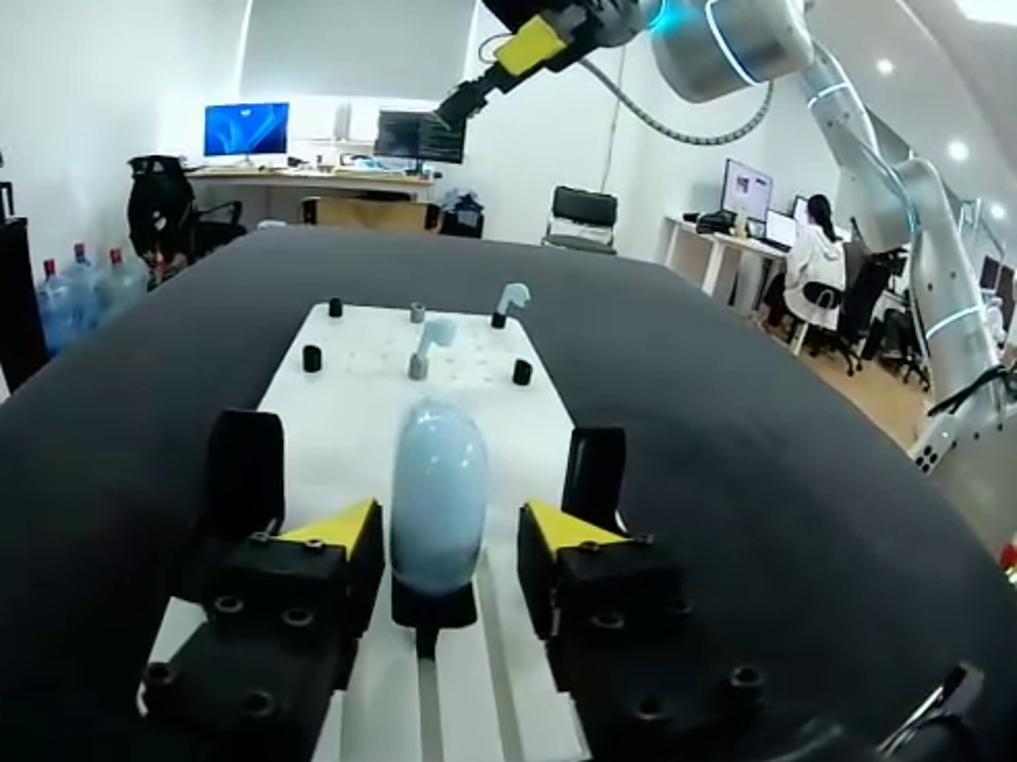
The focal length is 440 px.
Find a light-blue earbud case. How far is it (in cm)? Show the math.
Pixel: (440, 493)
Edges: (393, 494), (488, 500)
Apparent size = √((488 − 393)² + (500 − 494)²) = 95 px
Real size ≈ 2.1 cm
Depth = focal length × real size / apparent size = 440 × 2.1 / 95 = 9.7 cm
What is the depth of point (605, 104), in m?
2.40
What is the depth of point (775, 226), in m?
2.33
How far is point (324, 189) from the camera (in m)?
2.40
